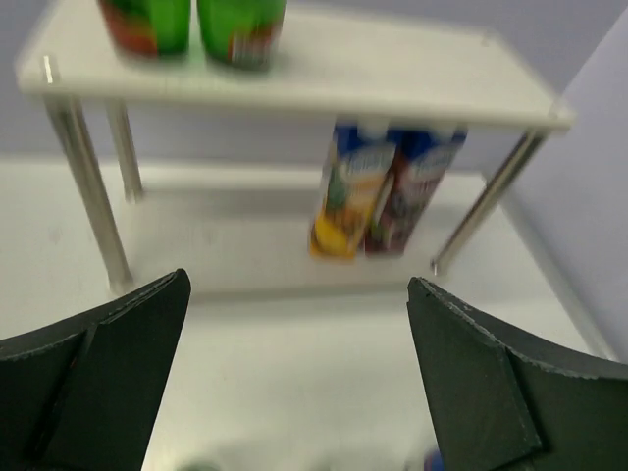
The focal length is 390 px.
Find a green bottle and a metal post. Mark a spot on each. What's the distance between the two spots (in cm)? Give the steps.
Green bottle: pixel (240, 29), depth ≈ 29.2 cm
Metal post: pixel (533, 139), depth ≈ 41.0 cm
Gap across the image ≈ 29.8 cm
Depth gap = 41.0 − 29.2 = 11.8 cm
Distance = √(gap across the image² + depth gap²) = √(29.8² + 11.8²) = 32.1 cm
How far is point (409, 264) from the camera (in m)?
0.601
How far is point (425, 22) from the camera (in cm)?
61.5
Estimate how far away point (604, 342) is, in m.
0.675
